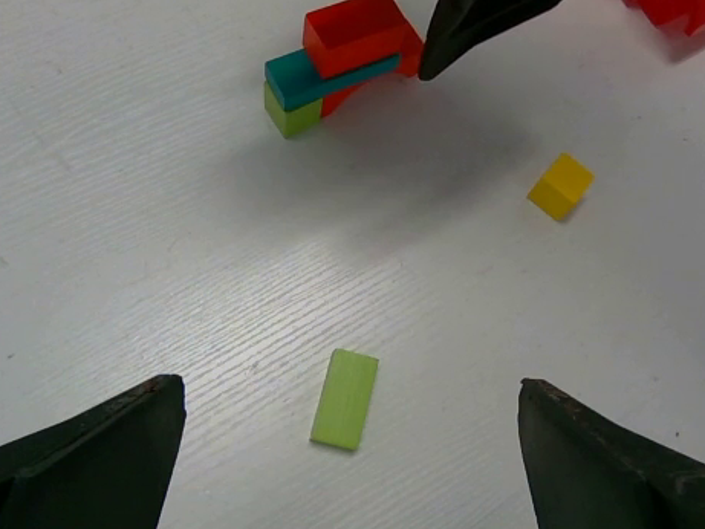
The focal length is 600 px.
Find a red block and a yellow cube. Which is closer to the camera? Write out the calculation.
Red block: pixel (352, 34), depth ≈ 31.5 cm
Yellow cube: pixel (566, 181), depth ≈ 35.5 cm
Depths: 31.5 < 35.5
Closer to the camera: red block
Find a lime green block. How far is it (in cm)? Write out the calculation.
Location: (341, 413)
Edges: (333, 445), (356, 354)
Apparent span = √((356 − 333)² + (445 − 354)²) = 94 px
Real span ≈ 4.9 cm
Depth = focal length × real span ÷ apparent span = 600 × 4.9 ÷ 94 = 31.3 cm
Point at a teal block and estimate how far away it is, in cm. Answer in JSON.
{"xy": [294, 80], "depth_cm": 32.9}
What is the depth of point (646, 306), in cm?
36.9
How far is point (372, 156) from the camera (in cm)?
36.6
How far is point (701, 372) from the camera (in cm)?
36.4
